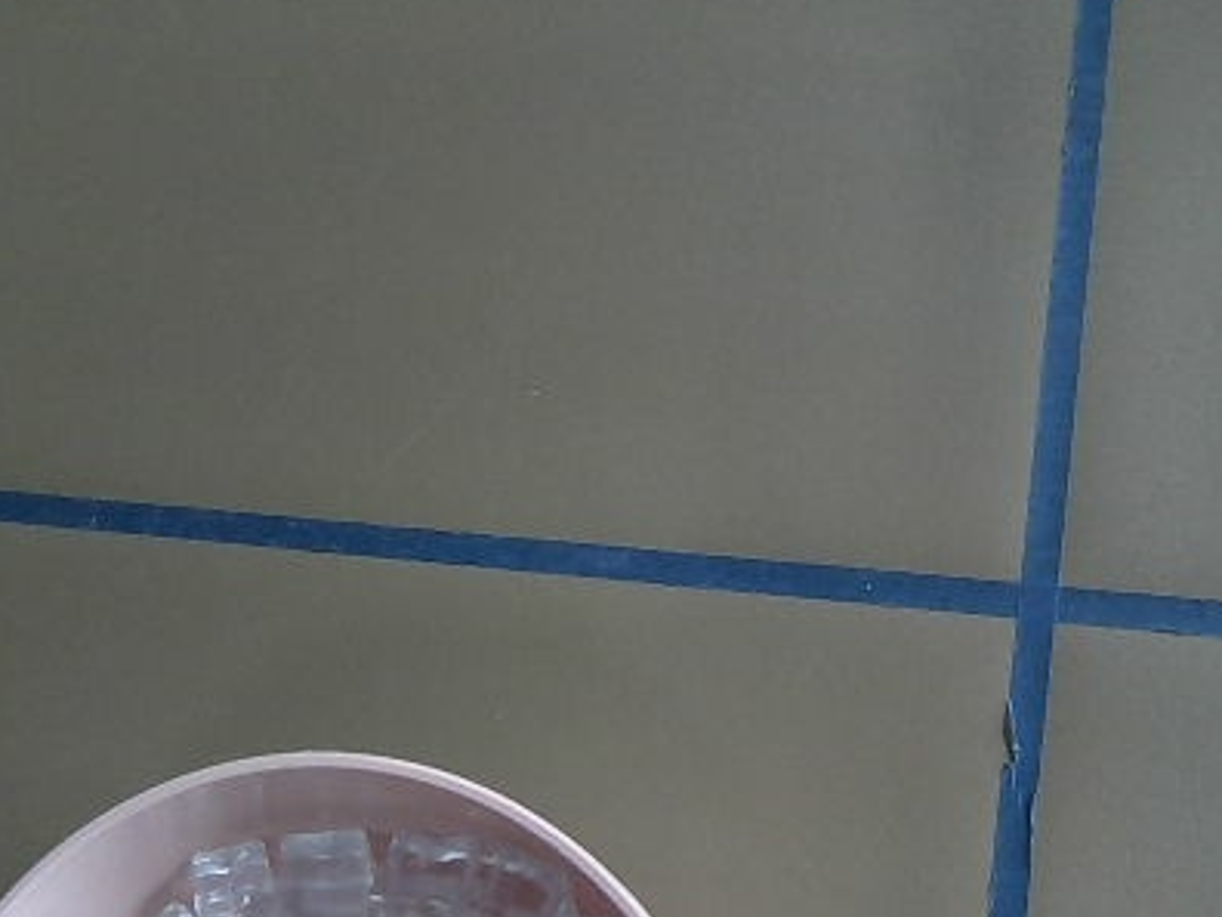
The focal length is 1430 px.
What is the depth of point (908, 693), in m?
0.40
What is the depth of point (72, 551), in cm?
44.9
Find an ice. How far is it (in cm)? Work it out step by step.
Pixel: (236, 906)
Endpoints: (193, 901), (271, 885)
Apparent span = √((271 - 193)² + (901 - 885)²) = 80 px
Actual span ≈ 2.1 cm
Distance from the camera = focal length · actual span / apparent span = 1430 · 2.1 / 80 = 37.5 cm
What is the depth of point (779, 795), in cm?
39.7
